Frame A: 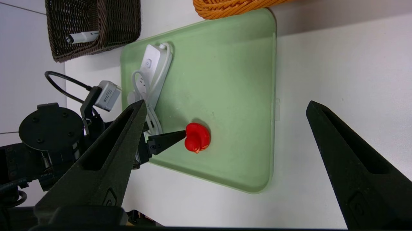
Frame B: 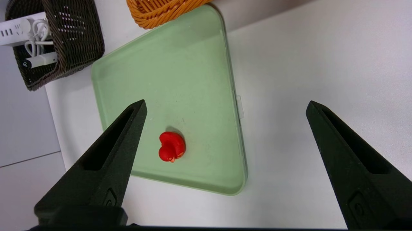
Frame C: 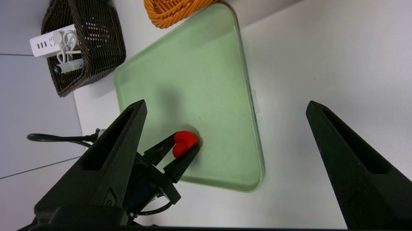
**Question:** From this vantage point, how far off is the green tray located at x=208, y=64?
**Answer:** Estimated at 0.318 meters.

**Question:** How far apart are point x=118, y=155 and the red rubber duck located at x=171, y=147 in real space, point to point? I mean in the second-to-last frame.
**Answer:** Straight line: 0.255 meters.

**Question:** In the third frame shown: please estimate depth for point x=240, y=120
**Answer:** Point x=240, y=120 sits about 0.295 meters away.

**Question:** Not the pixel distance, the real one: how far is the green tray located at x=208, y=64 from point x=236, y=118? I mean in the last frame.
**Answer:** Roughly 0.094 meters in a straight line.

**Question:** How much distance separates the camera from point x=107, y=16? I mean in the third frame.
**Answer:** Maybe 0.462 meters.

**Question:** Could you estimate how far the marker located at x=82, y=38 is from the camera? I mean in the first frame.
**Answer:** It's 0.363 meters away.

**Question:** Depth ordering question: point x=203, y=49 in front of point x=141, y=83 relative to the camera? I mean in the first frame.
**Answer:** Yes.

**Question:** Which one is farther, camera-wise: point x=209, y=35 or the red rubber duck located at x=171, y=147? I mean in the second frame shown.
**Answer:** Farther: the red rubber duck located at x=171, y=147

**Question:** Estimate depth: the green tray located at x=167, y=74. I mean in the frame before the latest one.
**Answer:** Around 0.350 meters.

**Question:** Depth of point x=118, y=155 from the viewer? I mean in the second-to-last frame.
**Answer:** Roughly 0.084 meters from the viewpoint.

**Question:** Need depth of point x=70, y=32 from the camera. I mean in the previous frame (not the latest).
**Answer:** Roughly 0.392 meters.

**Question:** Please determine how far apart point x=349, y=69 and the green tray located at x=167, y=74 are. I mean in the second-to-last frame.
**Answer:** 0.255 meters

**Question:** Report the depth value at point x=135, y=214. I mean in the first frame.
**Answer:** Looks like 0.542 meters.

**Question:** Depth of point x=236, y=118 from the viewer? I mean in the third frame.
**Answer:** That's 0.299 meters.

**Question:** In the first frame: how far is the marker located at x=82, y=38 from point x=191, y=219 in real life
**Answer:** ~0.390 meters

